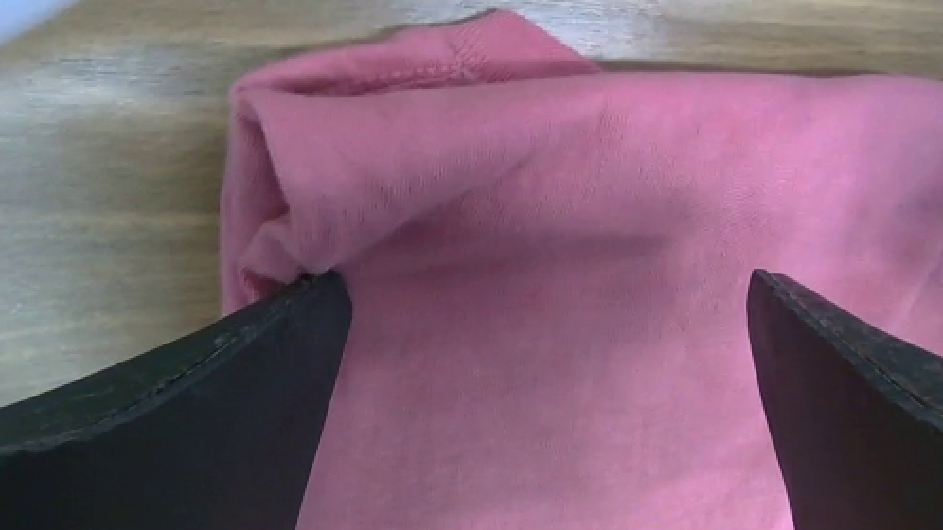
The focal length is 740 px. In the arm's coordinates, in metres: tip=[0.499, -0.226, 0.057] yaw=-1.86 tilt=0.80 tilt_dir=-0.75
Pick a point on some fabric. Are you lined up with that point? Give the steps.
Fabric: pixel (546, 470)
Where the gripper would land, going straight down: (511, 262)
Gap right in the image ~ 0.009 m
Gap up in the image ~ -0.055 m
Image right, in the arm's axes = (cos(yaw), sin(yaw)) = (cos(-1.86), sin(-1.86)) = (-0.285, -0.958)
Image up, in the arm's axes = (-sin(yaw), cos(yaw)) = (0.958, -0.285)
Move = gap right * image right + gap up * image up = 0.009 * (-0.285, -0.958) + (-0.055) * (0.958, -0.285) = (-0.055, 0.007) m
New position = tip + move = (0.499, -0.226) + (-0.055, 0.007) = (0.444, -0.219) m
Length of the move = sqrt((-0.055)**2 + 0.007**2) = 0.055 m
Lined up (within 0.02 m)? 0.055 >= 0.02, so no
